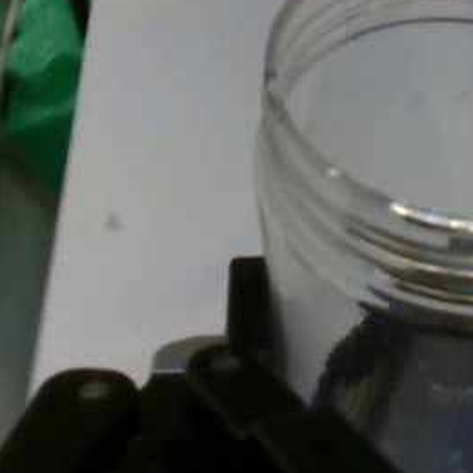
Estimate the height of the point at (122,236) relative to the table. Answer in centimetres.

~0.0 cm

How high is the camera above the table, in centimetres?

~42.6 cm

